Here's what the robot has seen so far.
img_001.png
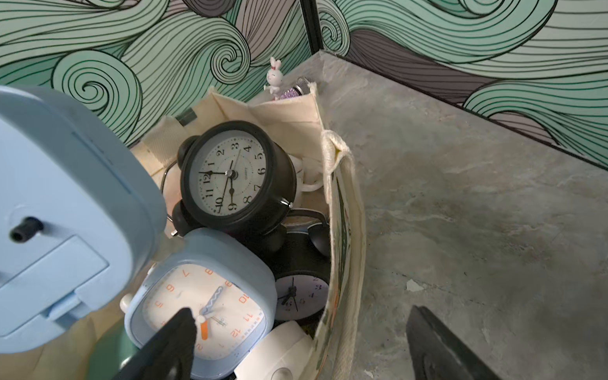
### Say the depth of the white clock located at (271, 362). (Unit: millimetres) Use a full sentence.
From the lens, the white clock located at (271, 362) is about 178 millimeters away.

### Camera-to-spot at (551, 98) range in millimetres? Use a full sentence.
Relative to the camera, the spot at (551, 98) sits at a depth of 408 millimeters.

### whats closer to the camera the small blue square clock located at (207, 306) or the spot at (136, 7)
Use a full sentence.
Between the small blue square clock located at (207, 306) and the spot at (136, 7), the lens is nearest to the small blue square clock located at (207, 306).

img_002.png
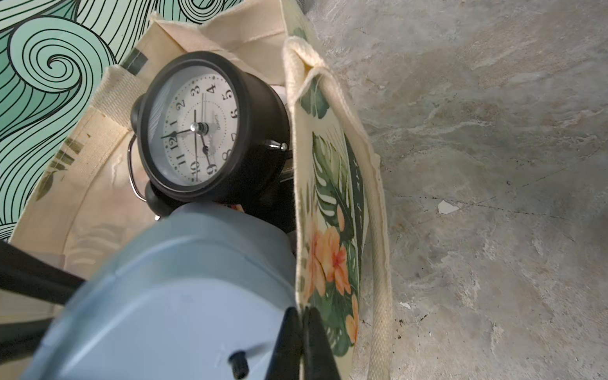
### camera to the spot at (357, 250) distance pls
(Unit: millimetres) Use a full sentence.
The camera is separated from the spot at (357, 250) by 153 millimeters.

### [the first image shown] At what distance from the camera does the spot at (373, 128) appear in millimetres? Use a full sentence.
Measured from the camera, the spot at (373, 128) is 542 millimeters away.

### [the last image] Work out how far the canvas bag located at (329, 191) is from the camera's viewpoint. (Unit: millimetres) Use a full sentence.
The canvas bag located at (329, 191) appears at a camera distance of 129 millimeters.

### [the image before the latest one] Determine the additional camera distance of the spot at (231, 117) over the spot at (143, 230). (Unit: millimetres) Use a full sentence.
Depth-wise, the spot at (231, 117) exceeds the spot at (143, 230) by 163 millimeters.

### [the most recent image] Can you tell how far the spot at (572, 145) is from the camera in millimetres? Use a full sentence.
The distance from the camera to the spot at (572, 145) is 287 millimeters.

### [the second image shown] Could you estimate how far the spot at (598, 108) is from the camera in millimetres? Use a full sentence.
Relative to the camera, the spot at (598, 108) sits at a depth of 289 millimeters.

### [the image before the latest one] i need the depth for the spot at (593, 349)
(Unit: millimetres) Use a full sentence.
In camera coordinates, the spot at (593, 349) has a depth of 297 millimeters.

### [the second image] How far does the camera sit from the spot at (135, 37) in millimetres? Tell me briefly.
The spot at (135, 37) is at a depth of 512 millimeters.

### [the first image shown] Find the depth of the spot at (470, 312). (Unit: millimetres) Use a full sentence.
The spot at (470, 312) has a depth from the camera of 335 millimeters.

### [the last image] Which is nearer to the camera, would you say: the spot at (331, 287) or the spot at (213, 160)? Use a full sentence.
Between the spot at (213, 160) and the spot at (331, 287), the nearer to the camera turns out to be the spot at (331, 287).

